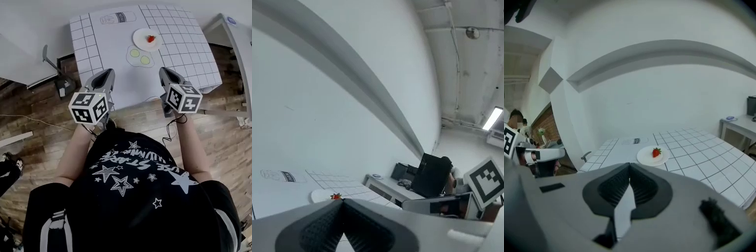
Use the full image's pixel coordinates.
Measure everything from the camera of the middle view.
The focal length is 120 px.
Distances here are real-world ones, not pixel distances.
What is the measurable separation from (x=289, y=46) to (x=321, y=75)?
229 mm

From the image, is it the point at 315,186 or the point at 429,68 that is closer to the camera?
the point at 315,186

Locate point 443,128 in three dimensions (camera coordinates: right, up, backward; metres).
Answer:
(2.226, -0.042, -3.984)

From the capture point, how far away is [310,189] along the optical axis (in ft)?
1.16

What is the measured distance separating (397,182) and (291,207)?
1.42m

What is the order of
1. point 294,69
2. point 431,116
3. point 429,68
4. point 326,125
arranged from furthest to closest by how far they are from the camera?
point 431,116 > point 429,68 > point 326,125 > point 294,69

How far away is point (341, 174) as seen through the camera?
0.75 m

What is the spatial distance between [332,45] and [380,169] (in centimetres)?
124.8

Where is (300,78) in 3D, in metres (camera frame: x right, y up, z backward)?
(-0.376, 0.263, -0.508)

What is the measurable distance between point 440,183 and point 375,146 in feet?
2.74

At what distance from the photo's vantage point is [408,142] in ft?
6.15

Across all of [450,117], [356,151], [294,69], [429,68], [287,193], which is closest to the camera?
[287,193]

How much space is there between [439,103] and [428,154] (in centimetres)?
189.3

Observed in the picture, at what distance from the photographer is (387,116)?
122.9 centimetres

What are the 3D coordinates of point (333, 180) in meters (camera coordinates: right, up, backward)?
(-0.241, -0.303, -0.578)

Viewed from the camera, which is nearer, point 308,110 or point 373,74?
point 308,110

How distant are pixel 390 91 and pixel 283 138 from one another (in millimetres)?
806

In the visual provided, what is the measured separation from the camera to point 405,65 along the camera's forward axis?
1116mm

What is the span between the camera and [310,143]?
0.60 m

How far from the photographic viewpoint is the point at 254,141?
0.35 metres

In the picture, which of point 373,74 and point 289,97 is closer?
point 289,97

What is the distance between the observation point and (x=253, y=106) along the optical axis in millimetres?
338

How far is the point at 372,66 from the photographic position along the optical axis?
730 mm
